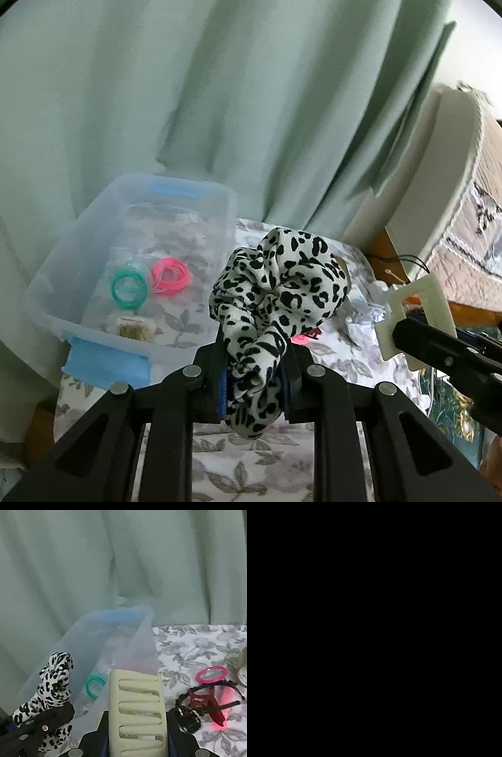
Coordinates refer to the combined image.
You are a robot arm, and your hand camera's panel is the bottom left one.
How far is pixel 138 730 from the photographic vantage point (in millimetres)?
96

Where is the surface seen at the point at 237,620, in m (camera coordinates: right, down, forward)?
(0.318, -0.046, 0.490)

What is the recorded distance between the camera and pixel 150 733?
95 millimetres

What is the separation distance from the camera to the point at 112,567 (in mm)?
551

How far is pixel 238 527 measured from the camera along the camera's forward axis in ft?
1.116

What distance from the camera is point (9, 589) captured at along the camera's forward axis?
0.452 metres

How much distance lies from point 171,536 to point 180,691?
0.363 metres

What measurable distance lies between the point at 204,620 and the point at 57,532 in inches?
18.81

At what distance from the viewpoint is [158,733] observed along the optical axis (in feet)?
0.311

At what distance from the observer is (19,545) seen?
44.6 centimetres

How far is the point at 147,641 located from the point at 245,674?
22.1cm

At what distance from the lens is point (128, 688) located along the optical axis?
118 millimetres

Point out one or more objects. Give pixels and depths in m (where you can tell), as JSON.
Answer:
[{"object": "pink ring", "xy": [212, 675]}, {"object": "floral cloth", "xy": [228, 743], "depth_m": 0.264}, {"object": "scrunchie", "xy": [56, 677]}, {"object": "green curtain", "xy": [100, 535], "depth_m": 0.473}, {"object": "bin", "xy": [142, 628]}]

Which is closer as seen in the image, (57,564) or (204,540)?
(204,540)

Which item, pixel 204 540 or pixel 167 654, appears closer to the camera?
pixel 204 540

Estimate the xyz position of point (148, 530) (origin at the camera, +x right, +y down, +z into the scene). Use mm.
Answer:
(57, -254, 436)

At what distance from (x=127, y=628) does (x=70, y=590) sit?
0.214 meters

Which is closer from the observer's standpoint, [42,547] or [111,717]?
[111,717]
